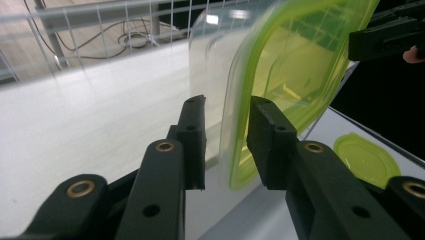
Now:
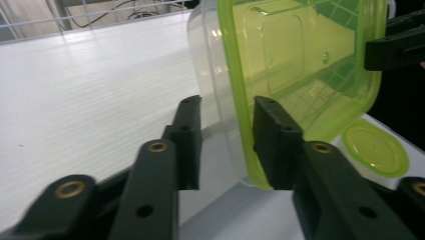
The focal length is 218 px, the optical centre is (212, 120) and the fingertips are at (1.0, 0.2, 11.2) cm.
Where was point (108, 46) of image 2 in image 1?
[100, 85]
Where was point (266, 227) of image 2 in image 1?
out of view
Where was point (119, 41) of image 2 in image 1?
[111, 79]
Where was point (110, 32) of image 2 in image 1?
[102, 71]
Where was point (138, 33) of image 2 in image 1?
[130, 69]
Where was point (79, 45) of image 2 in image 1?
[71, 86]
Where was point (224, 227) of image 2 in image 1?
out of view
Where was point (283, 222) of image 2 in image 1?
out of view
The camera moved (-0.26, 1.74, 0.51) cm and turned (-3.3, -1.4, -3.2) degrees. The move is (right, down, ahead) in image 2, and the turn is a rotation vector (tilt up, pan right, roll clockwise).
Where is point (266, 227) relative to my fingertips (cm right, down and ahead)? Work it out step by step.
Same point in image 1: out of view, so can't triangulate
Depth ≈ 30.4 cm
Right of the camera ≈ 7.5 cm
Down from the camera ≈ 15.1 cm
From the fingertips = (right, down, depth) - fingertips = (7.5, 15.1, 30.4) - (1.0, 0.2, 11.2) = (6.5, 14.9, 19.2) cm
Between the fingers? no
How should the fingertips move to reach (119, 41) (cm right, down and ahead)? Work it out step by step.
Same point in image 1: (111, 79)
Lens distortion: small
Without the rotation = (111, 79) rotated by (3.3, 1.4, 3.2) degrees = (119, 61)
Shift in y = 61 - 41 = 20 px
Pixels from centre = 61 - 120 = -59 px
Depth = (focal length * move down - pixels from centre * move ahead) / shift = (218 * 1.74 - (-59) * 0.51) / 20 = (379.32 - (-30.09)) / 20 = 409.41 / 20 = 20.5 cm
Right of the camera = (x - centre x) * depth / focal length = (119 - 212) * 20.5 / 218 = -8.7 cm
Down from the camera = (y - centre y) * depth / focal length = (41 - 120) * 20.5 / 218 = -7.4 cm
From the fingertips = (right, down, depth) - fingertips = (-8.7, -7.4, 20.5) - (1.0, 0.2, 11.2) = (-9.7, -7.6, 9.3) cm
Between the fingers? no
